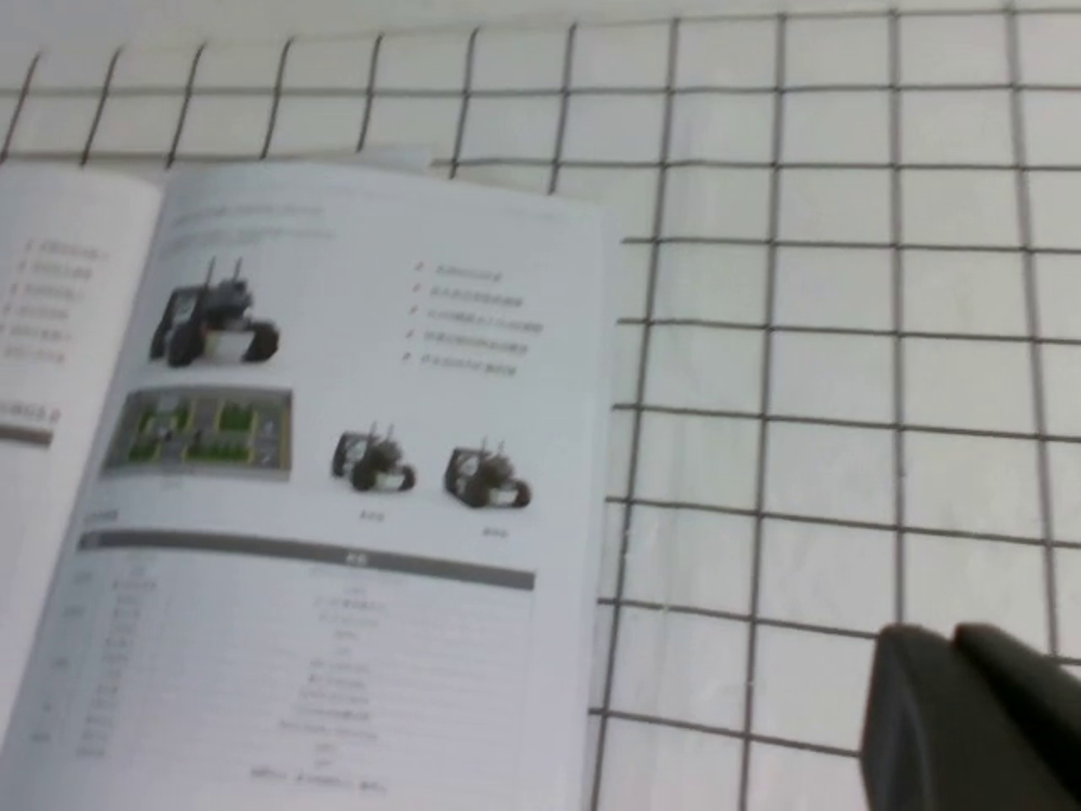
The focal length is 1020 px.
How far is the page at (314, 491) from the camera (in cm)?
41.0
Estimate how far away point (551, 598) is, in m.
0.381
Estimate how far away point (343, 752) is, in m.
0.350
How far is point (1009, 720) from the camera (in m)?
0.094
